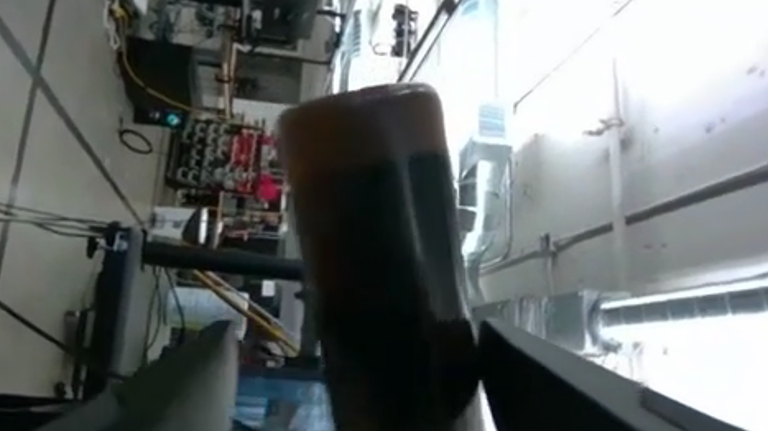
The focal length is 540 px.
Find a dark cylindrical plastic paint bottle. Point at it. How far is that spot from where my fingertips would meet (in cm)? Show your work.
Where the fingertips would meet: pixel (361, 340), depth ≈ 11.0 cm
Dark cylindrical plastic paint bottle: pixel (375, 275), depth ≈ 9.4 cm
Forward = object depth - fingertip depth = 9.4 - 11.0 = -1.6 cm
Right of the fingertips ≈ 0.1 cm
Down from the fingertips ≈ -1.4 cm
Distance = √(forward² + right² + down²) = √((-1.6)² + 0.1² + (-1.4)²) = 2.1 cm
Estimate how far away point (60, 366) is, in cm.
344.0
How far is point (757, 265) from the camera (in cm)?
186.4
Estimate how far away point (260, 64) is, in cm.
532.8
